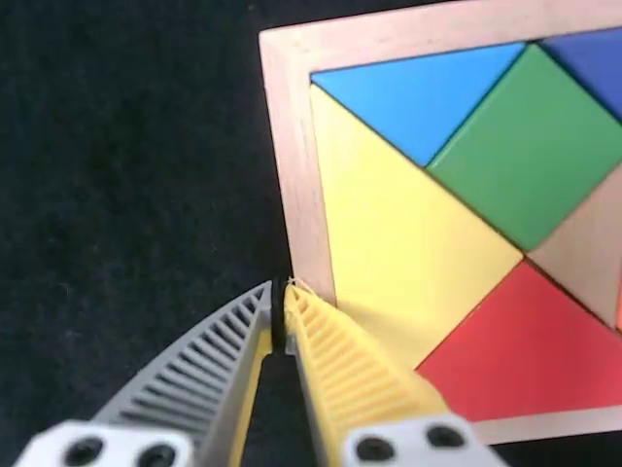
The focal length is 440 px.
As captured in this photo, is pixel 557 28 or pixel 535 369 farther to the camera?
pixel 535 369

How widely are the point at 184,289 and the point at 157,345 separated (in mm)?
19

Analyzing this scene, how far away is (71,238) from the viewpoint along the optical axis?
12.0cm

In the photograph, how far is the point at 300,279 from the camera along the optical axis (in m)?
0.119

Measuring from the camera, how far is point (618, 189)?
4.47 inches

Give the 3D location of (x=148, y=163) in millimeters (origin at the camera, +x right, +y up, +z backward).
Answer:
(-39, 17, -114)

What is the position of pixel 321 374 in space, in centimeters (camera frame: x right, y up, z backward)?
(0.4, -3.0, -9.2)

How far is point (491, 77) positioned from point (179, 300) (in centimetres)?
9.8

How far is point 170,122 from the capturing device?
11.2cm

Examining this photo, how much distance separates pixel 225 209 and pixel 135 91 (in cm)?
3.6

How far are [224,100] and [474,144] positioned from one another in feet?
0.209

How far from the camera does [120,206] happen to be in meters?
0.117

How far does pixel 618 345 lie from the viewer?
0.414ft

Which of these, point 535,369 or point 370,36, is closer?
point 370,36

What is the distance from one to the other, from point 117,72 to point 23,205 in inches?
1.71

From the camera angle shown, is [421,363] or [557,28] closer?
[557,28]

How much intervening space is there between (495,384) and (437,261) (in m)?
0.043

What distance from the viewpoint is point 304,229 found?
11.7cm

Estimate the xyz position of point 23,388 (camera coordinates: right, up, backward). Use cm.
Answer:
(-8.2, -4.8, -13.1)

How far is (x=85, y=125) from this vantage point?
0.365ft

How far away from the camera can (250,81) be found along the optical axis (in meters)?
0.110
